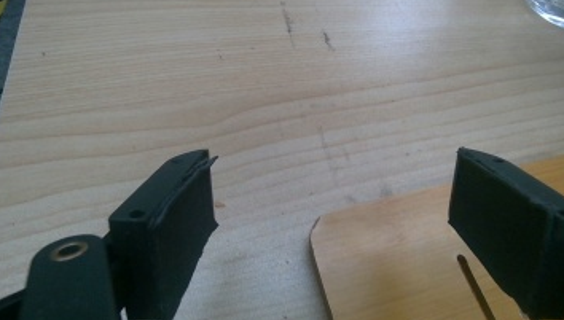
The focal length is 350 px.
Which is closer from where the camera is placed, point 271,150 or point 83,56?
point 271,150

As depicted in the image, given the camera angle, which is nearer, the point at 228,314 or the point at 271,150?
the point at 228,314

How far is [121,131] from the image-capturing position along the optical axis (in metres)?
0.16

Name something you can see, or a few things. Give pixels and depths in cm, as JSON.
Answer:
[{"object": "trivet", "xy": [405, 265], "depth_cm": 13.1}]

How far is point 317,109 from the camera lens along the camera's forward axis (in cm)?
17.6

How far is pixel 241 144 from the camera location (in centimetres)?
16.3

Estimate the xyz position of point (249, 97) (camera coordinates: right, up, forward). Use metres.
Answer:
(-0.017, 0.032, 0.178)

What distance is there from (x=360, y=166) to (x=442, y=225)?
0.140ft

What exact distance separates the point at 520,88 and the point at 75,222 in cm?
23.4

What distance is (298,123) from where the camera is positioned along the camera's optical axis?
0.17m

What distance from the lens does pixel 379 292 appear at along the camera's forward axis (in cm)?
12.6

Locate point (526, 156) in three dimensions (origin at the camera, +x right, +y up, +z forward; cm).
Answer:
(12.2, 0.2, 16.7)

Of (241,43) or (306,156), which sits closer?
(306,156)

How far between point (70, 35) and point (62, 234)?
0.387 feet

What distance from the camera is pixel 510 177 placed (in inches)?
3.07

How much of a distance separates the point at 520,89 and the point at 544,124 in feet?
0.08

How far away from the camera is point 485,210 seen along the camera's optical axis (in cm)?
8.4

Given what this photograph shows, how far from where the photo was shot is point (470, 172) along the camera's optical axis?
8.9 centimetres
